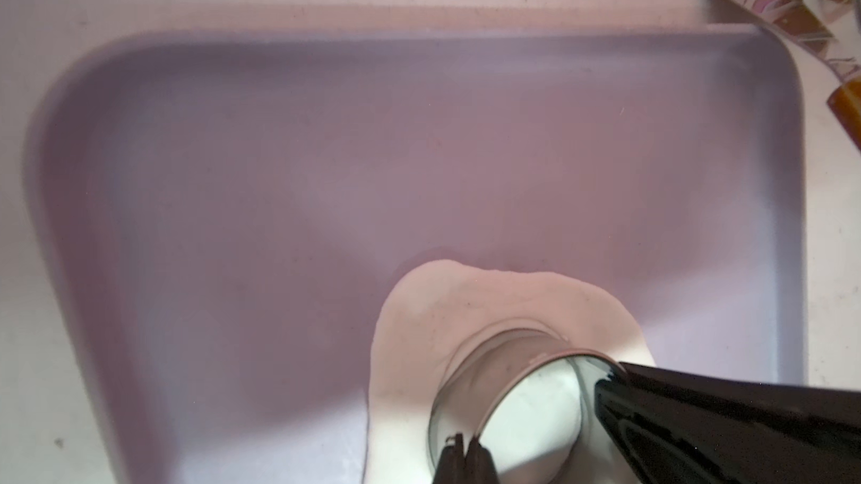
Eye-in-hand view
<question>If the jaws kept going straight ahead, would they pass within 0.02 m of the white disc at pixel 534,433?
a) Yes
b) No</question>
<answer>b)</answer>
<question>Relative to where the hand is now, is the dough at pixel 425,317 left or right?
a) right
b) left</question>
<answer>b)</answer>
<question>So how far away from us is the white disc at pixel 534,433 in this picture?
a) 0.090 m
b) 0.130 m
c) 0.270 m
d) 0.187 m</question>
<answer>b)</answer>
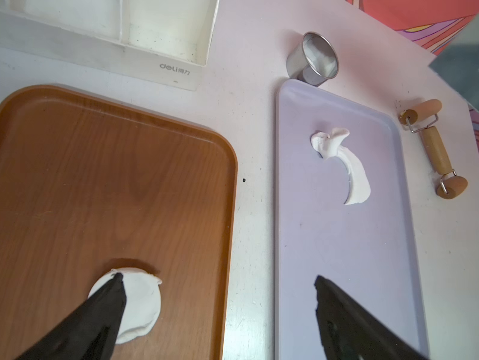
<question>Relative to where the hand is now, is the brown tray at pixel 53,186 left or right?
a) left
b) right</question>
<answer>a)</answer>
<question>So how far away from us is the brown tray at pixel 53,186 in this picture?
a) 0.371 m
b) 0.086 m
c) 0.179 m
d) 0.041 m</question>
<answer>c)</answer>
